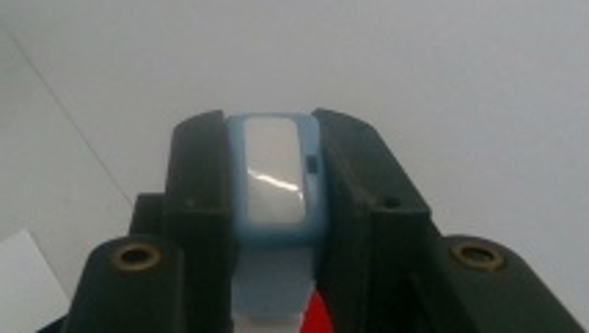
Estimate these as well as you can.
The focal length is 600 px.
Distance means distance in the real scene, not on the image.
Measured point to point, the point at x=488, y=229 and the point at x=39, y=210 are 16.3 centimeters apart.
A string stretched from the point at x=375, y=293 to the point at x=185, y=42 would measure 22.9 centimeters.
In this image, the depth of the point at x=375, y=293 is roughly 7.0 centimeters.
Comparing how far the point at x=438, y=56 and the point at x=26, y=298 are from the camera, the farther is the point at x=438, y=56.
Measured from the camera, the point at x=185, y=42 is 27.8 centimeters away.
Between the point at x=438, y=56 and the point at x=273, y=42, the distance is 7.7 centimeters.
